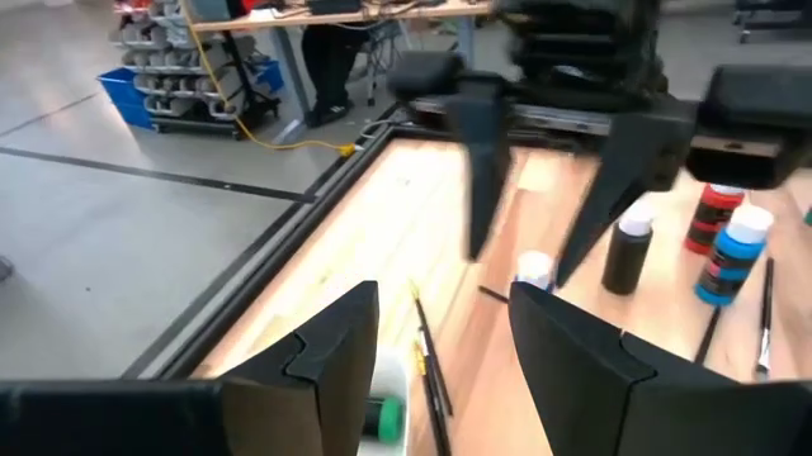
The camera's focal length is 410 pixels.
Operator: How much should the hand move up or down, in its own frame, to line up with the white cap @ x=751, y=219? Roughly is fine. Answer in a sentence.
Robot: You'd move 0.05 metres down.
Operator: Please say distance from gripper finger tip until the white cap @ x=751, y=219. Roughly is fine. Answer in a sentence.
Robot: Distance is 0.36 metres.
